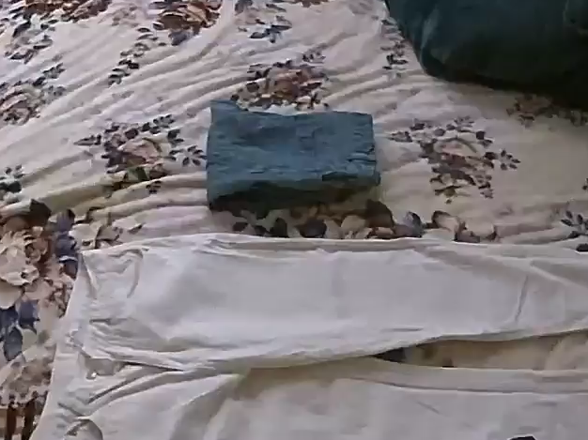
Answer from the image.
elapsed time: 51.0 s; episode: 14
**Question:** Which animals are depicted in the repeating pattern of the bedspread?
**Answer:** None; the pattern shows flowers.

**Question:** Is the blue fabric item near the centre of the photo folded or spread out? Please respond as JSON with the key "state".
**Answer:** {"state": "folded"}

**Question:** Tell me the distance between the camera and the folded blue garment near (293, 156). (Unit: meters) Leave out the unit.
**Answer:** 0.939

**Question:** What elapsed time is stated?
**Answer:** The stated elapsed time is 51.0 s.

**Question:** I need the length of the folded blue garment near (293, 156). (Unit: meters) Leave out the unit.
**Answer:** 0.290

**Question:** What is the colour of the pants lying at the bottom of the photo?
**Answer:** The pants are white.

